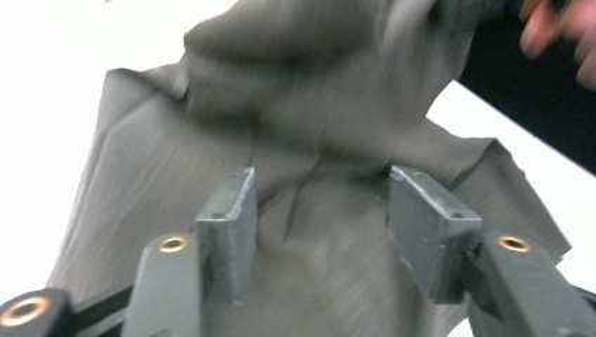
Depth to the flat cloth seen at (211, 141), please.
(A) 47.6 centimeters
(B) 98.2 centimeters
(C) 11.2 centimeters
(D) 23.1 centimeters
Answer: D
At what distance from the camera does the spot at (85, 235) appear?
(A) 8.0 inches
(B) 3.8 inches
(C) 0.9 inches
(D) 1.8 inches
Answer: A
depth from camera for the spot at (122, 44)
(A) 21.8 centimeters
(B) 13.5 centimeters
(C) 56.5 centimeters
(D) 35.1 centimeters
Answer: D
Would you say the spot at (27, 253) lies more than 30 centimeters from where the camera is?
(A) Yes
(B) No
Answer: B
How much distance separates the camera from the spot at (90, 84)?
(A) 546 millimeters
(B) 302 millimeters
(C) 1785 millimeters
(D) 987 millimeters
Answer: B
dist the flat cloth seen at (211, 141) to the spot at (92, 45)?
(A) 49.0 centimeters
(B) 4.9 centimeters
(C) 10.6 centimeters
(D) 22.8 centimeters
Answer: D
